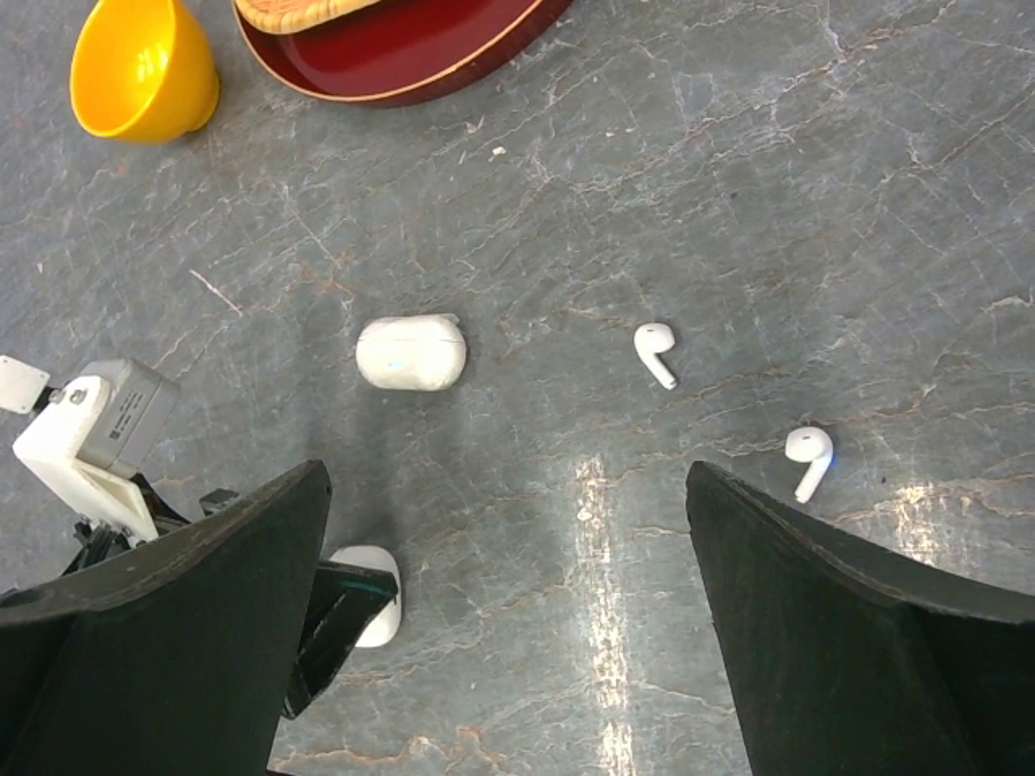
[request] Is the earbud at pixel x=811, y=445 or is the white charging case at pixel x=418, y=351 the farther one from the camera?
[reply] The white charging case
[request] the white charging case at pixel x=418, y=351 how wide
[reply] About 3.8 cm
